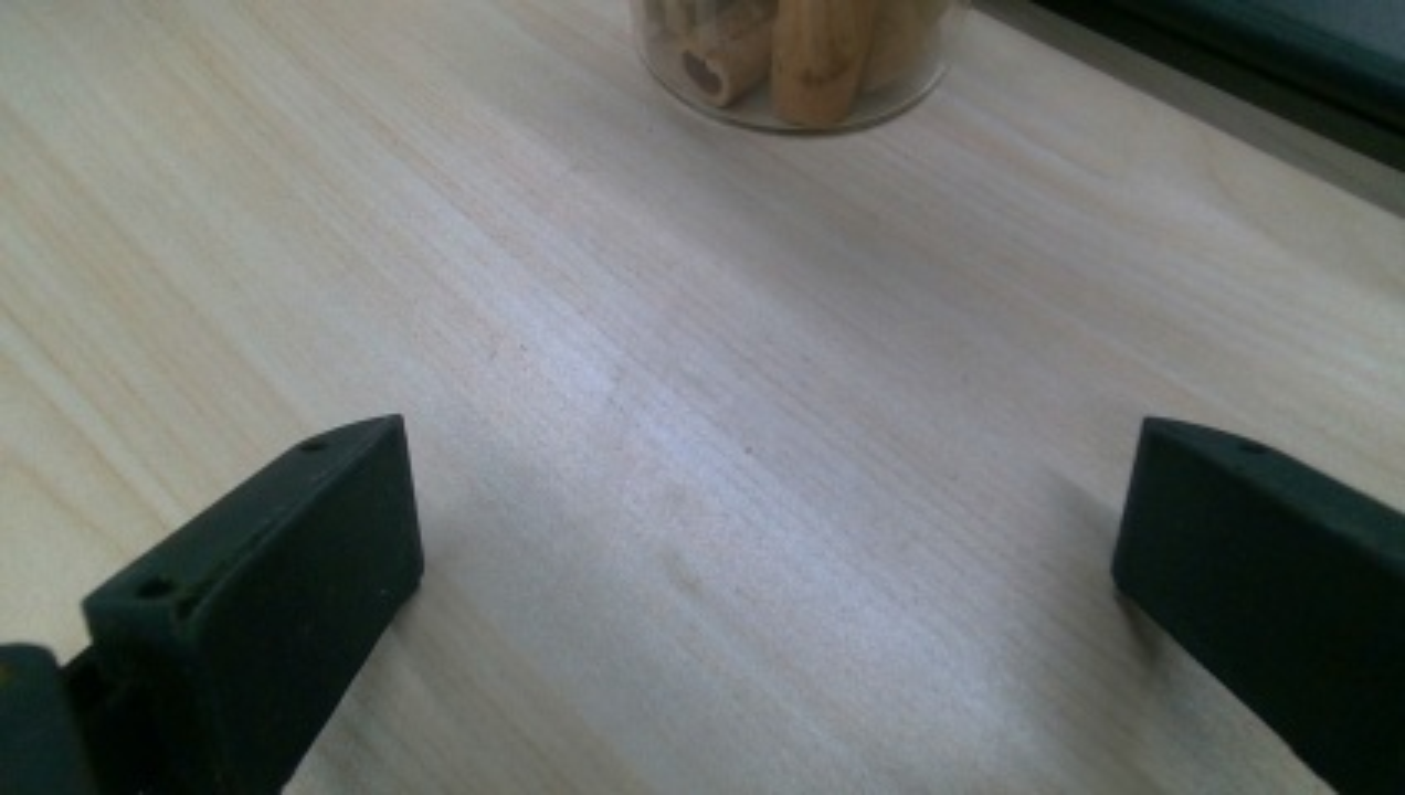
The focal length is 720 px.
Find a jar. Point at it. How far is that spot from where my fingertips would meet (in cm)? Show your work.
Where the fingertips would meet: pixel (758, 438), depth ≈ 11.2 cm
Jar: pixel (783, 64), depth ≈ 12.1 cm
Ahead = object depth - fingertip depth = 12.1 - 11.2 = 0.9 cm
Right of the fingertips ≈ 0.5 cm
Down from the fingertips ≈ -6.2 cm
Straight-line distance = √(ahead² + right² + down²) = √(0.9² + 0.5² + (-6.2)²) = 6.3 cm
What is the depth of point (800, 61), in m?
0.120
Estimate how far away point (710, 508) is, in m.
0.100
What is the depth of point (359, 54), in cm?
14.3
